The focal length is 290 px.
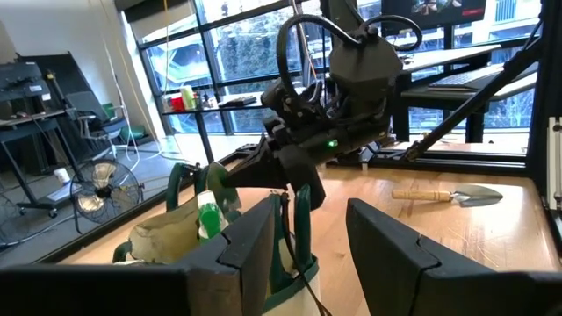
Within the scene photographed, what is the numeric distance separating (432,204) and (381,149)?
246mm

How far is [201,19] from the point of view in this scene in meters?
4.16

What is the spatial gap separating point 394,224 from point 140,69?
5700 mm

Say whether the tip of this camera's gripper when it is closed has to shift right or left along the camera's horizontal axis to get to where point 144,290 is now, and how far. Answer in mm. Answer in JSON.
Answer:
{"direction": "left", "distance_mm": 28}

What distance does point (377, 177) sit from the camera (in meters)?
0.62

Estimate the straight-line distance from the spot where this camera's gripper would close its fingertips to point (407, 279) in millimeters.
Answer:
50

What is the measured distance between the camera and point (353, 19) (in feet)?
1.33

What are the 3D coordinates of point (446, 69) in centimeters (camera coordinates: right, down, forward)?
(69.6, -39.0, 120.6)

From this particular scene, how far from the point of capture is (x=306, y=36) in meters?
3.47

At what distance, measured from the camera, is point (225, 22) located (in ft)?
13.13

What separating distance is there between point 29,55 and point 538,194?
5779 mm

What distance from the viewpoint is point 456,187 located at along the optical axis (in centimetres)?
52.8

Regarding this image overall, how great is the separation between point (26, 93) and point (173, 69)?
2.03 m

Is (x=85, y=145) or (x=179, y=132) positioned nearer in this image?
(x=85, y=145)

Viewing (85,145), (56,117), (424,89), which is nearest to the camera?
(424,89)

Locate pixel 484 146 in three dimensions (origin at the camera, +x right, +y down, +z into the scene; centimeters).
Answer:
(45.1, -3.3, 63.3)

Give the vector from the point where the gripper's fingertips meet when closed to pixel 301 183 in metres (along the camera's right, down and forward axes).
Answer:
(0.006, 0.001, 0.148)

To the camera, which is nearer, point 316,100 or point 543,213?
point 316,100

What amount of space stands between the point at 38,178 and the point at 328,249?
4.59m

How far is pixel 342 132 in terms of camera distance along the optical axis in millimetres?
316

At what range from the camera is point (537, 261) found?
0.35 metres

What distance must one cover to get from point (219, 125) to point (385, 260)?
4718mm

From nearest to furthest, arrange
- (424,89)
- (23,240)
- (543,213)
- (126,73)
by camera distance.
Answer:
(543,213), (424,89), (23,240), (126,73)

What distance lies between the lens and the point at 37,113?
10.832 ft

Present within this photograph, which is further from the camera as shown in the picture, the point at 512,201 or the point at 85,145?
the point at 85,145

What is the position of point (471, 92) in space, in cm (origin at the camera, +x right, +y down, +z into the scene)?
(60.7, -22.1, 90.9)

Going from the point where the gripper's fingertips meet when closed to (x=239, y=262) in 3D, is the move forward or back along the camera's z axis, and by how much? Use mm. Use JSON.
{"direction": "back", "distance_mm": 50}
